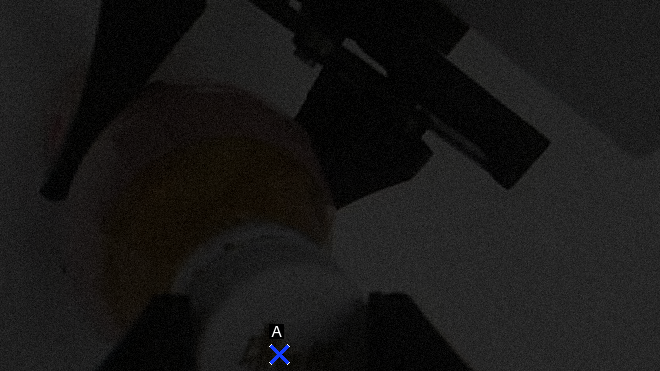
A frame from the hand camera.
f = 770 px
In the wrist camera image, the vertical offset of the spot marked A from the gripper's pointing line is five millimetres up.
